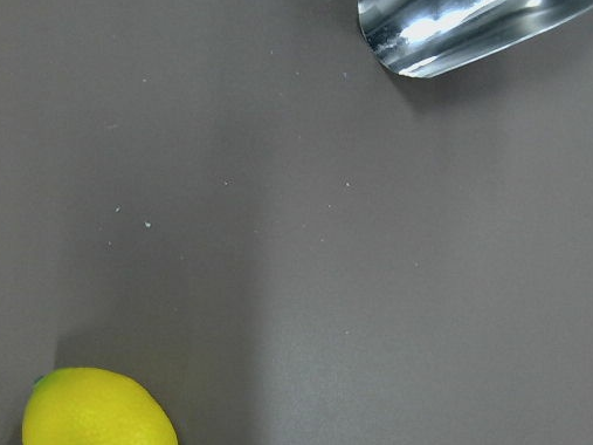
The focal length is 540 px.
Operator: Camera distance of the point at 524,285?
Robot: 311 millimeters
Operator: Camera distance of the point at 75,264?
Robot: 325 millimeters
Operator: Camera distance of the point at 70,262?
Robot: 325 millimeters
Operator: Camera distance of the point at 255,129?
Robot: 313 millimeters
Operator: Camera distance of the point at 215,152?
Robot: 316 millimeters
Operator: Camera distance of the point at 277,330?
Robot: 321 millimeters
